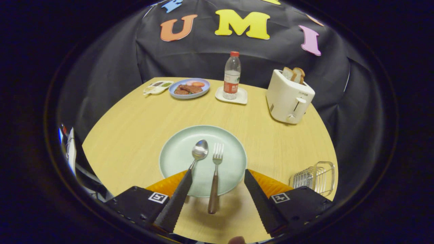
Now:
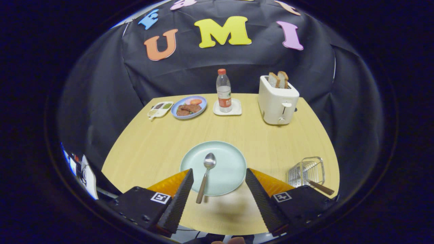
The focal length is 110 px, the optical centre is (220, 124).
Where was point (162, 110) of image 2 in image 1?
[159, 87]
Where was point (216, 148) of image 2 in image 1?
[211, 135]
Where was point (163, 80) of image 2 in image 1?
[170, 61]
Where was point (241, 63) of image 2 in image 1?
[255, 55]
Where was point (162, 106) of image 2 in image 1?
[161, 84]
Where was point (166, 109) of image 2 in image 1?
[165, 87]
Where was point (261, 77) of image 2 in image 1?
[275, 70]
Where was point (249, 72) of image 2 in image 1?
[260, 68]
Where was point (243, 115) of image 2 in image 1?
[248, 106]
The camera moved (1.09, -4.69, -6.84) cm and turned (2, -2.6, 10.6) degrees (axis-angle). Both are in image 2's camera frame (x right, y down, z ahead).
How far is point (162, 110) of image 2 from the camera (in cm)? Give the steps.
In image 1: (159, 87)
Lens distortion: too large to triangulate
Depth by eye ≈ 58.3 cm
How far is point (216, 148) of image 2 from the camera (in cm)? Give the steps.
In image 1: (211, 135)
Lens distortion: small
With the camera's turn undone = (211, 135) rotated by (-2, 2.6, -10.6) degrees = (218, 140)
Parallax in y = 140 - 148 = -8 px, too small to triangulate
Depth by eye ≈ 36.5 cm
